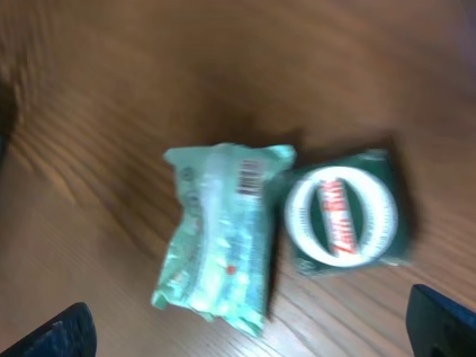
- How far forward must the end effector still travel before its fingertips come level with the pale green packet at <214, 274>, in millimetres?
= 115
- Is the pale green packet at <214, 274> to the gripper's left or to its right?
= left
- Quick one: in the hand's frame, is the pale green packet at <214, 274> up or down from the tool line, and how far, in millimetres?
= 71 down
